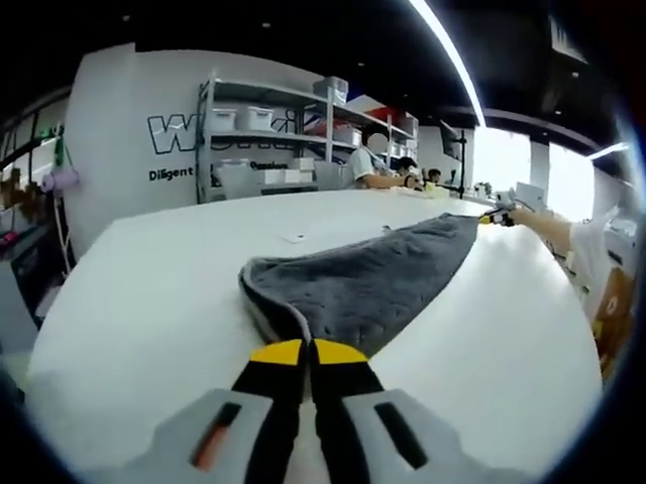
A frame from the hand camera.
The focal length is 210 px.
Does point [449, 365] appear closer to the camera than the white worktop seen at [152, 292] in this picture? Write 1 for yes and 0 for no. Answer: 1
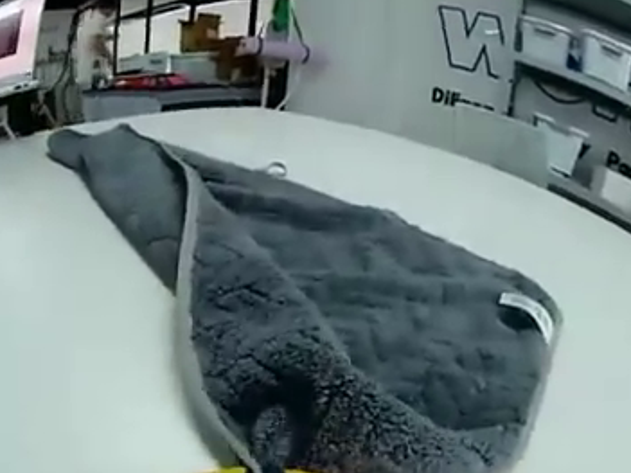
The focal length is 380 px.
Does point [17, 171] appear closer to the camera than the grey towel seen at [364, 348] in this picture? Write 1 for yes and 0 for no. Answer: 0
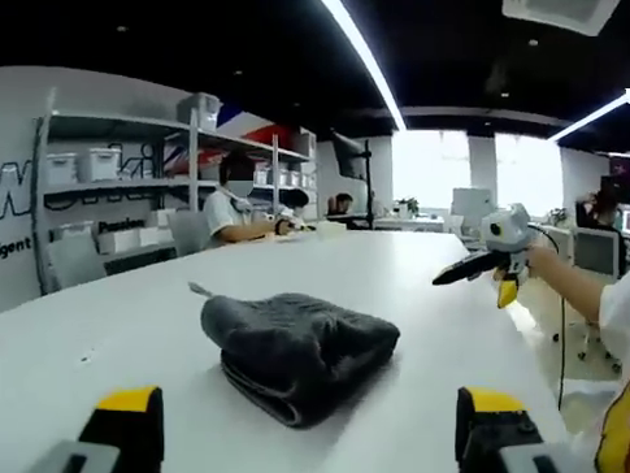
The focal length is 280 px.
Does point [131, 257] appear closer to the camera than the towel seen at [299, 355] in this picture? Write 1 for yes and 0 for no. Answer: 0
